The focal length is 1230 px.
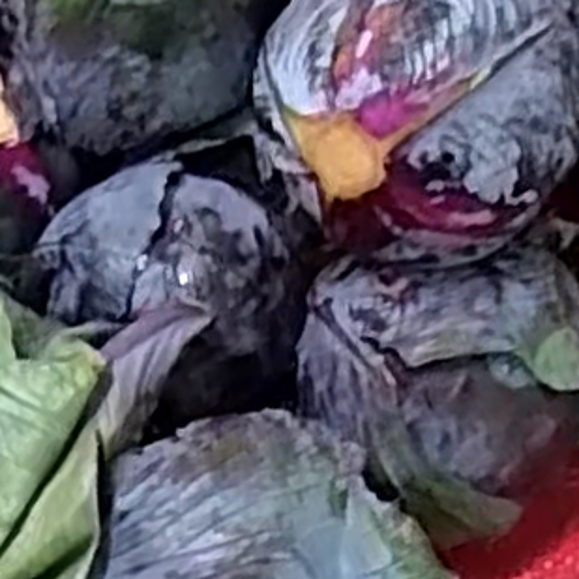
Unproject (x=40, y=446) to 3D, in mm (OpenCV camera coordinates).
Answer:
(-96, 61, 470)

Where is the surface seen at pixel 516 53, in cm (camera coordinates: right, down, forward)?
(8.4, -8.7, 46.5)

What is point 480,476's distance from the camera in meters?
0.505

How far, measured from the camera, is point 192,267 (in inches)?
21.28

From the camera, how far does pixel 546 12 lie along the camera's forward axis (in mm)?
480

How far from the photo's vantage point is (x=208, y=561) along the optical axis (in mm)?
442

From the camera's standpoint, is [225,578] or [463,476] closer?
[225,578]

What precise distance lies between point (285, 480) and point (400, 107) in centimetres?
14.6

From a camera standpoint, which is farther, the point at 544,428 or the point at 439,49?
the point at 544,428

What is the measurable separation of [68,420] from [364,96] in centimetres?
16.8

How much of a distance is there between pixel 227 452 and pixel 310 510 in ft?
0.131

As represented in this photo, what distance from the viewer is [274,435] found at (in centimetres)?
47.9

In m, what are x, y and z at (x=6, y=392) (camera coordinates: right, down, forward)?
(-0.110, 0.040, 0.478)

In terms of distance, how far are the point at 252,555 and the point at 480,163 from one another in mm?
171

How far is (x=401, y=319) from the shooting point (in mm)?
511

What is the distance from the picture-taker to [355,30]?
0.480m

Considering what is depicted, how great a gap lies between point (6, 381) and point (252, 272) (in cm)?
12.2

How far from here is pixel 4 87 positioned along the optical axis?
581mm

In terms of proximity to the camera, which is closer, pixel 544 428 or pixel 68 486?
pixel 68 486

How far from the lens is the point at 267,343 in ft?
1.813

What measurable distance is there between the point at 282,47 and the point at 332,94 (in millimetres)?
39
